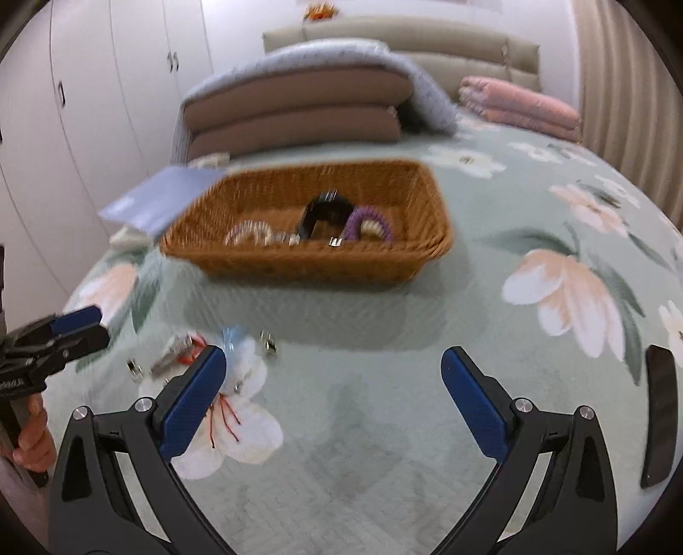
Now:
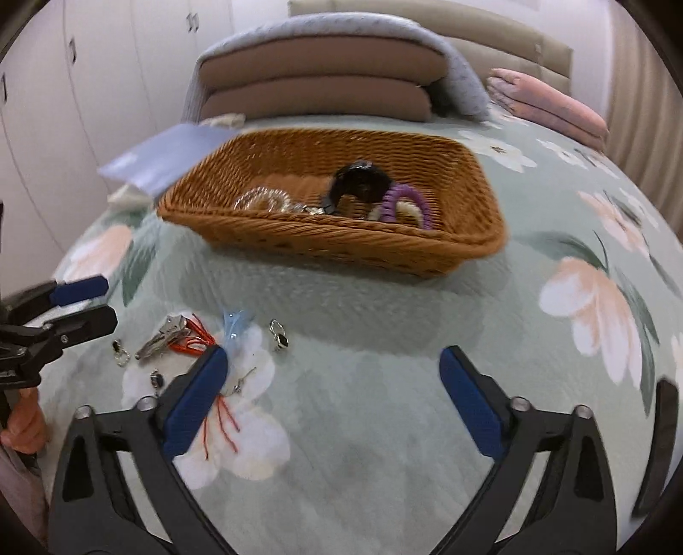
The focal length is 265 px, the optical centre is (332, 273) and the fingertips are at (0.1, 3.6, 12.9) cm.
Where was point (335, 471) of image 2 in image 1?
[325, 456]
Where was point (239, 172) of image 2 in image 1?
[227, 210]
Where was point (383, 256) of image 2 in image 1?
[351, 270]
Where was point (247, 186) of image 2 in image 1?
[235, 221]
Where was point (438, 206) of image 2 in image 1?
[402, 221]
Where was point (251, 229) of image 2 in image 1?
[240, 259]
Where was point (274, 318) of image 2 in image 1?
[263, 329]
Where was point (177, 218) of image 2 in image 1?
[178, 254]
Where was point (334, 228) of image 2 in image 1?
[309, 251]
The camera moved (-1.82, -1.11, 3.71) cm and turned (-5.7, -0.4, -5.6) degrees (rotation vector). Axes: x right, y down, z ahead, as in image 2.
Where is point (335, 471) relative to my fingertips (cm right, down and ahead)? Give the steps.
Match in image 1: (325, 456)
Lens distortion: too large to triangulate
Depth ≈ 11.7 cm
Right of the camera ≈ 0.1 cm
Down from the camera ≈ 11.1 cm
From the fingertips = (right, down, depth) − fingertips = (0.1, 11.1, 11.7) − (0.1, 3.6, 12.9) = (0.0, 7.5, -1.2) cm
Between the fingers? no
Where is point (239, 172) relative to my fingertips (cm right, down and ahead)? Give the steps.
Match in image 1: (227, 210)
Lens distortion: too large to triangulate
Depth ≈ 29.8 cm
Right of the camera ≈ -11.7 cm
Down from the camera ≈ -12.7 cm
From the fingertips = (right, down, depth) − fingertips = (-11.7, -12.7, 29.8) − (0.1, 3.6, 12.9) = (-11.8, -16.3, 16.9) cm
Between the fingers? no
